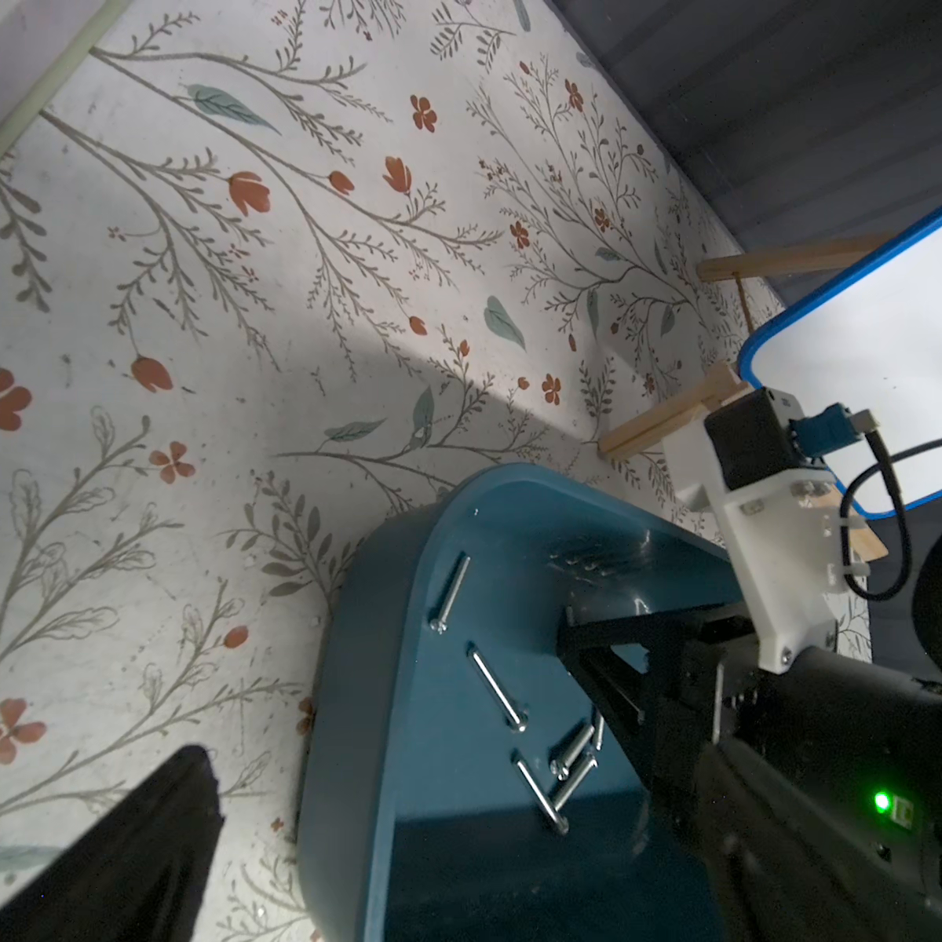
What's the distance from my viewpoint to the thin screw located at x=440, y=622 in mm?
about 208 mm
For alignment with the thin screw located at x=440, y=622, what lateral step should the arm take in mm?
left 4 mm
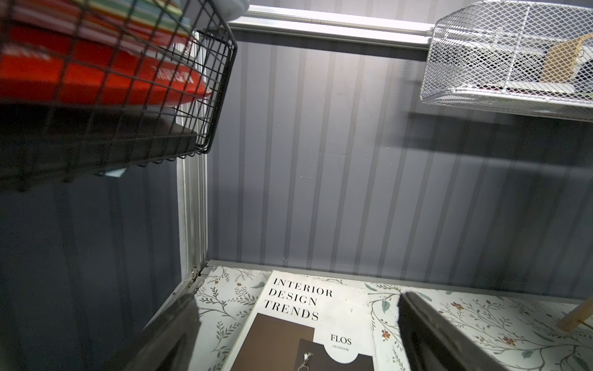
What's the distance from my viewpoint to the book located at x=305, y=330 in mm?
about 275 mm
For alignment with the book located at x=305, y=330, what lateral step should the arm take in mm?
right 13 mm
